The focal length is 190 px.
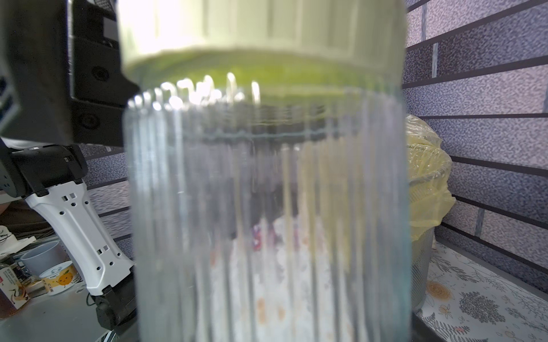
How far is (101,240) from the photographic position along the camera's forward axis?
358mm

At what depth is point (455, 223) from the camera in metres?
0.501

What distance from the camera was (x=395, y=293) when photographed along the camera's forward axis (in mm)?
51

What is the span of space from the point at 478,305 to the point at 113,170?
951 mm

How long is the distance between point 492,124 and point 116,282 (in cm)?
80.2

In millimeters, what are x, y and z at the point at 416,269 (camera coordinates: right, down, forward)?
(246, 159, 337)

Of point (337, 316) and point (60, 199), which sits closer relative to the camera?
point (337, 316)

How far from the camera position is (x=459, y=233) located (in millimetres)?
498

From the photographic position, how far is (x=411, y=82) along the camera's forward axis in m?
0.519

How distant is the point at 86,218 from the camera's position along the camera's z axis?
346mm

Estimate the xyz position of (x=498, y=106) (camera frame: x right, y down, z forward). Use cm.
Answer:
(43.6, -12.2, 37.6)

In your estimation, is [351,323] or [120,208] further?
[120,208]

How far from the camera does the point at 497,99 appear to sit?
0.375 m

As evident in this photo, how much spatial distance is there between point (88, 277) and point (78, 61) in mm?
430

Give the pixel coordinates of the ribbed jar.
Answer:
(267, 222)

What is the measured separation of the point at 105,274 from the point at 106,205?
14.33 inches

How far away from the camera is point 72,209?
0.333 meters
